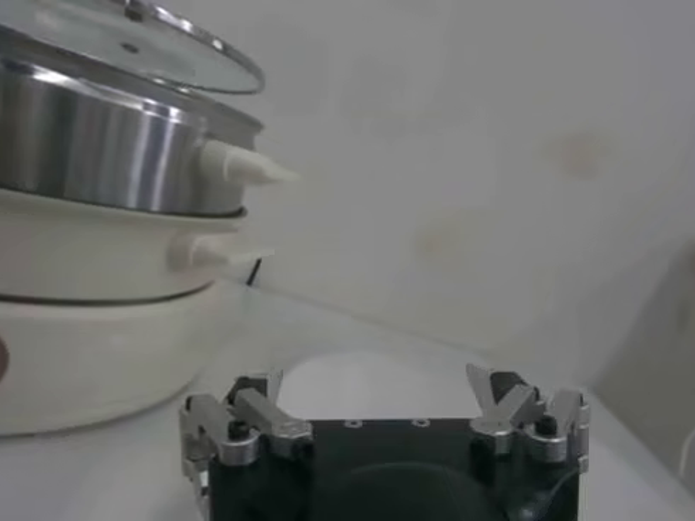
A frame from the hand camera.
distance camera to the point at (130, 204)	26.3 cm
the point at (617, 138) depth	61.4 cm
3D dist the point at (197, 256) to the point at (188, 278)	2.9 cm
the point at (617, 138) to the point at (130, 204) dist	60.9 cm
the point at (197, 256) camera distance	29.5 cm
